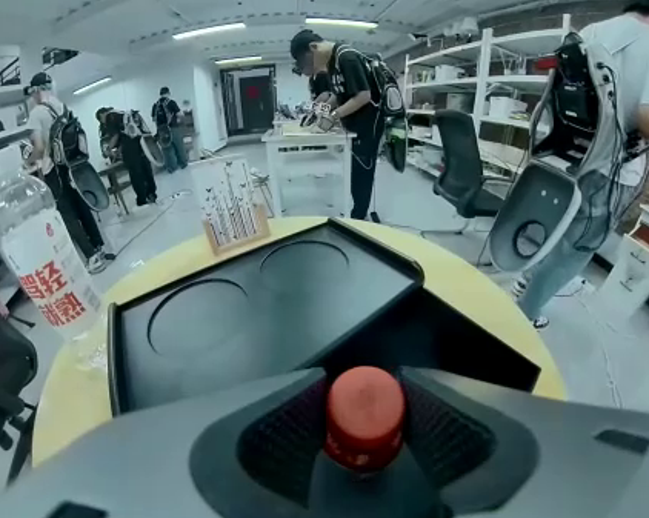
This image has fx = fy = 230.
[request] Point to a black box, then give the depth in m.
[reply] (x=259, y=312), 0.17 metres
